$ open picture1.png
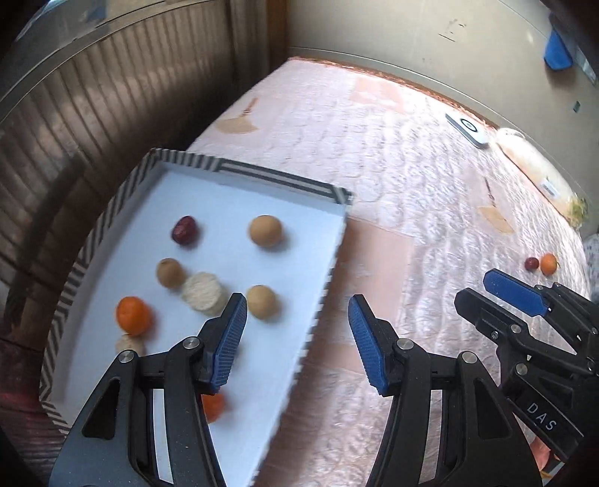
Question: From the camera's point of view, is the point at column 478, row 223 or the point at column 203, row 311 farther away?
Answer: the point at column 478, row 223

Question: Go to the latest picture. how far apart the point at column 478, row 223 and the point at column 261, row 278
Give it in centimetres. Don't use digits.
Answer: twenty-seven centimetres

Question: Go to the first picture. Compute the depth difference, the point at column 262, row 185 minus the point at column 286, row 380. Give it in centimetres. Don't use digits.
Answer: seven centimetres

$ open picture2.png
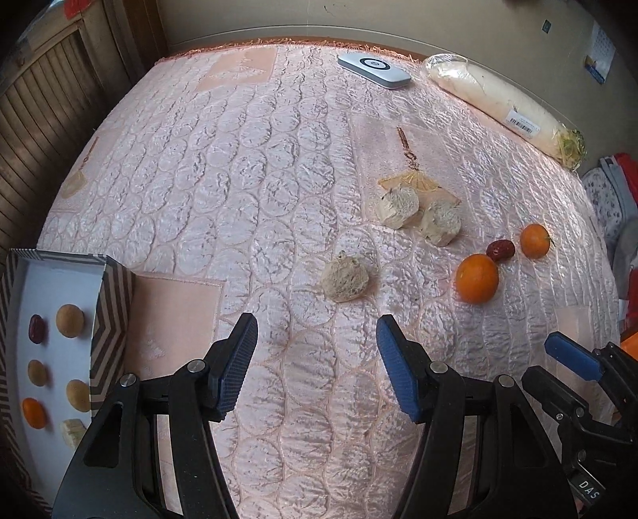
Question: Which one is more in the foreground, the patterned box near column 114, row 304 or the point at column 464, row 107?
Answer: the patterned box near column 114, row 304

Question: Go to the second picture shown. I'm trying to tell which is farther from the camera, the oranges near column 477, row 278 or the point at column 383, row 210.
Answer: the point at column 383, row 210

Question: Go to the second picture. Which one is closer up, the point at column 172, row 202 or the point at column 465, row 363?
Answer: the point at column 465, row 363

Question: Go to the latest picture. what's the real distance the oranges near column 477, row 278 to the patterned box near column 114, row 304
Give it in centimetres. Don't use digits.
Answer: twenty-three centimetres

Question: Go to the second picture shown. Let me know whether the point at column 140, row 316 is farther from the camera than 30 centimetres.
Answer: nope

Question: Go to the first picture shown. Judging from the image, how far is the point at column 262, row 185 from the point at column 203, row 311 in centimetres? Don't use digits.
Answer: thirteen centimetres

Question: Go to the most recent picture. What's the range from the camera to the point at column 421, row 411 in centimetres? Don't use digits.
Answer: six centimetres

